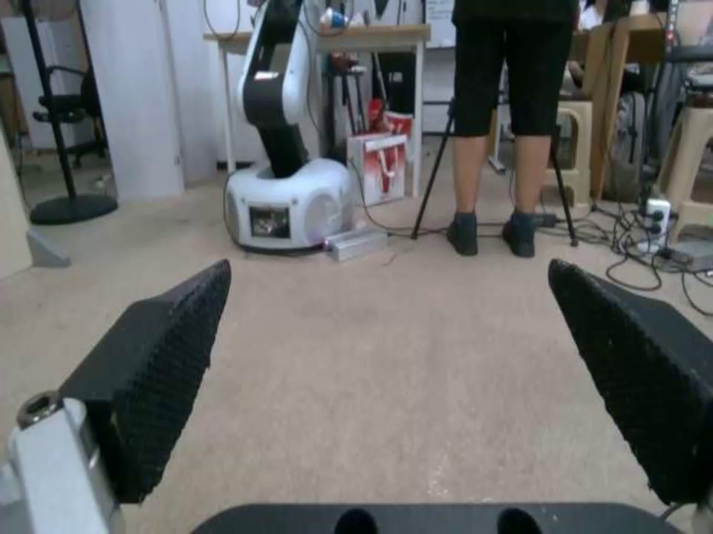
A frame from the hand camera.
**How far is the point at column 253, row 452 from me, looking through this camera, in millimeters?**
700 millimeters.

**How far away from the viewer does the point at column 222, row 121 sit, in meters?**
2.625 meters.

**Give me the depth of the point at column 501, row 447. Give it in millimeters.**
693 millimeters.

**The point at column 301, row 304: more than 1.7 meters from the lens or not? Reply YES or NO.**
NO.

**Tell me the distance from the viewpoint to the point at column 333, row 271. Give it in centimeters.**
131.7 centimeters.

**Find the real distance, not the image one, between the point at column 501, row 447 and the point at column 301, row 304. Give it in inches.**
26.0 inches.

